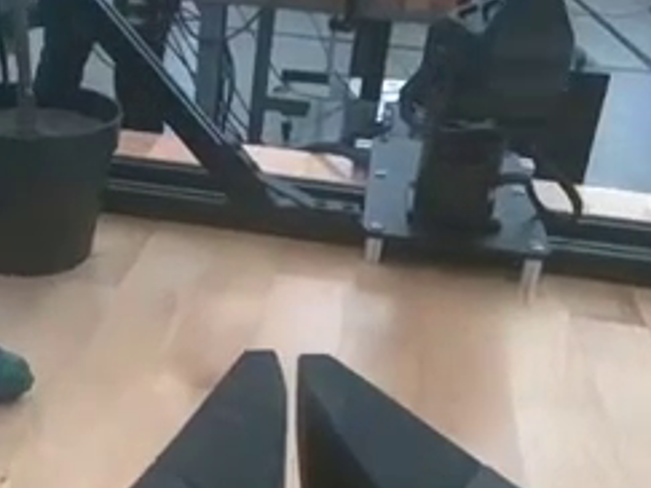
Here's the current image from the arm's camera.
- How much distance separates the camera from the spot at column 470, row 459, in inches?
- I'd say 3.1 in.
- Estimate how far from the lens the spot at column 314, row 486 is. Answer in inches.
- I'd estimate 3.7 in.
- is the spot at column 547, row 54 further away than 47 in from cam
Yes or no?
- no
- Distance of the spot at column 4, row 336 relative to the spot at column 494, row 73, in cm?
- It comes to 34.0 cm.
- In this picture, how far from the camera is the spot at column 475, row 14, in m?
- Somewhere near 0.574 m.
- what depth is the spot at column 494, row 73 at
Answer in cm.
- 56.6 cm.
